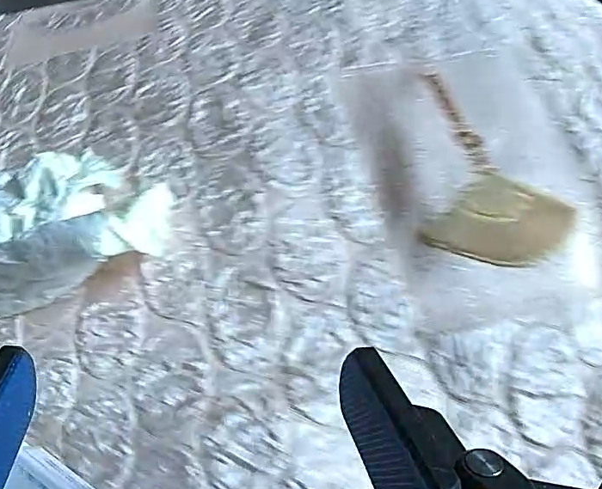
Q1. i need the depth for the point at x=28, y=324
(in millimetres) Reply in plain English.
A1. The point at x=28, y=324 has a depth from the camera of 200 mm.

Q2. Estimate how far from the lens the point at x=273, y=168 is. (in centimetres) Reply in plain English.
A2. In this image, the depth of the point at x=273, y=168 is roughly 23.0 cm.

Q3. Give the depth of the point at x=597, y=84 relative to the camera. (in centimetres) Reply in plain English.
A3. The z-distance from the camera to the point at x=597, y=84 is 24.3 cm.

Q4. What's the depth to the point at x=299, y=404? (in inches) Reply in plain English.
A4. The point at x=299, y=404 sits 7.1 in from the camera.

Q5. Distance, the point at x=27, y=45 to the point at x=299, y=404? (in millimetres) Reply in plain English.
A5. The direct distance between the point at x=27, y=45 and the point at x=299, y=404 works out to 272 mm.

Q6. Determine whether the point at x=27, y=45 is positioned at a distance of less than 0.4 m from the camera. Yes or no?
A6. Yes.

